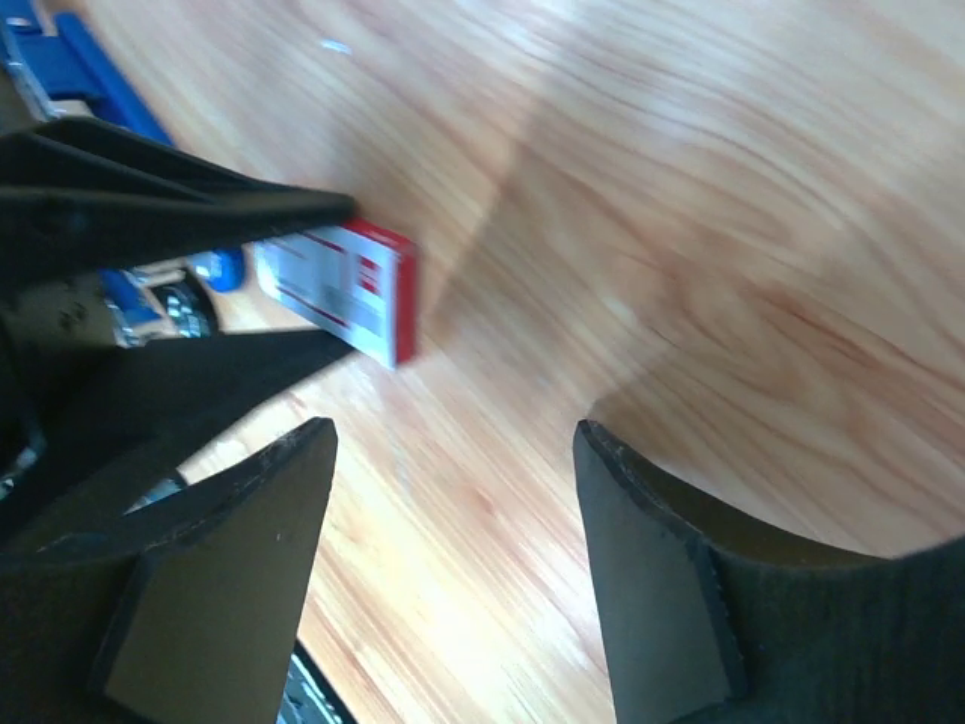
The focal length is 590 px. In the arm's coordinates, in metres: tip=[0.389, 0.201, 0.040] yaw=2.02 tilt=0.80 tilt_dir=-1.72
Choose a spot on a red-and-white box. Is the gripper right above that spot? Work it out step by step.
Red-and-white box: at (347, 278)
Spot straight below the gripper: (512, 399)
Error right in the image ~ -0.054 m
Error up in the image ~ 0.027 m
Image right, in the arm's axes = (cos(yaw), sin(yaw)) = (cos(2.02), sin(2.02)) = (-0.434, 0.901)
Image up, in the arm's axes = (-sin(yaw), cos(yaw)) = (-0.901, -0.434)
Move = error right * image right + error up * image up = -0.054 * (-0.434, 0.901) + 0.027 * (-0.901, -0.434) = (-0.001, -0.060) m
Target = tip + move = (0.389, 0.201) + (-0.001, -0.060) = (0.388, 0.141) m
Length of the move = sqrt((-0.001)**2 + (-0.060)**2) = 0.060 m
Lined up (within 0.02 m)? 0.060 >= 0.02, so no
